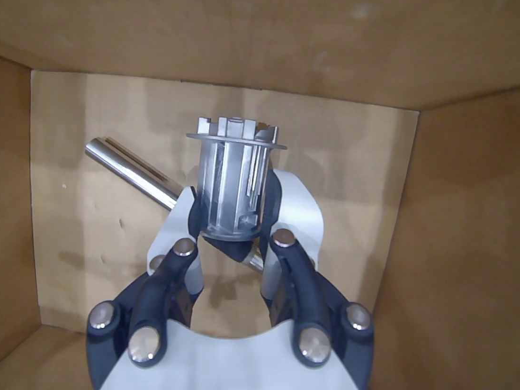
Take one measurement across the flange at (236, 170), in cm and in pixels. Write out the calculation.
Actual size: about 5.7 cm
Edges: (236, 118), (236, 240)
Size in pixels = 240 - 118 = 122 px
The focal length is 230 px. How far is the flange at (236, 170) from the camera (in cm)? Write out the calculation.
Depth = focal length * actual size / size in pixels = 230 * 5.7 / 122 = 10.7 cm
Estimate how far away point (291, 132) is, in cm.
16.3
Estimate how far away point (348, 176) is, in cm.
16.7
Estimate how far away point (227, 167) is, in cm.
10.8
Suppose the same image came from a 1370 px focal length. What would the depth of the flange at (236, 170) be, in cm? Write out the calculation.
Depth = focal length * actual size / size in pixels = 1370 * 5.7 / 122 = 64.0 cm
